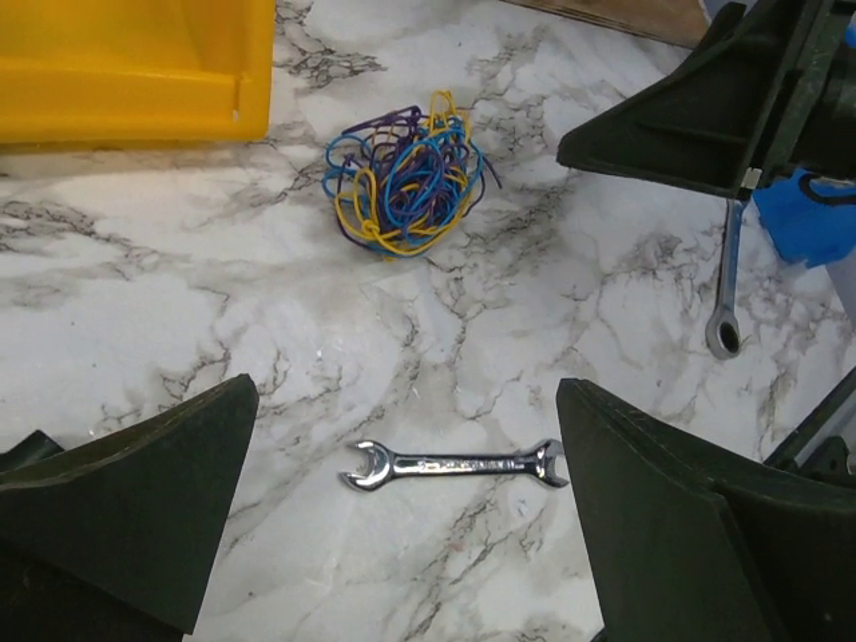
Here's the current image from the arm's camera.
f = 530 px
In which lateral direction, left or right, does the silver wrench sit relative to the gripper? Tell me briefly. I'm going with right.
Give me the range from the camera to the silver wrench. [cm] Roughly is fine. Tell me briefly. The depth is 28 centimetres.
